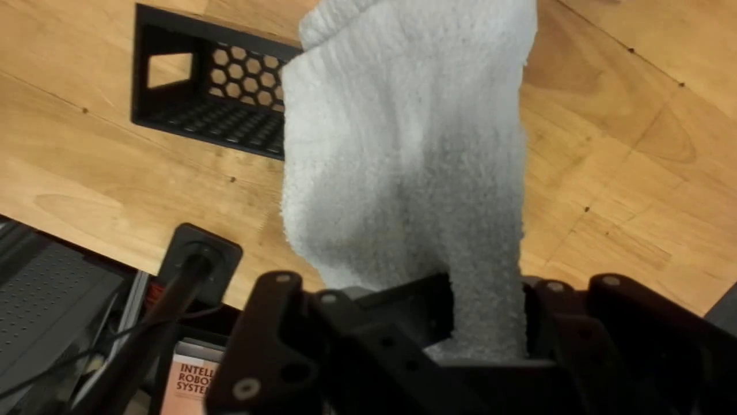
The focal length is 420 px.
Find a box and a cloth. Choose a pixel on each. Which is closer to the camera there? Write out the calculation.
Box: pixel (173, 29), depth ≈ 26.0 cm
Cloth: pixel (403, 144), depth ≈ 15.9 cm
Depths: 15.9 < 26.0
Closer to the camera: cloth
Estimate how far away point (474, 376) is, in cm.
8.4
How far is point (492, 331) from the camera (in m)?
0.119
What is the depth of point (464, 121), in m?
0.150
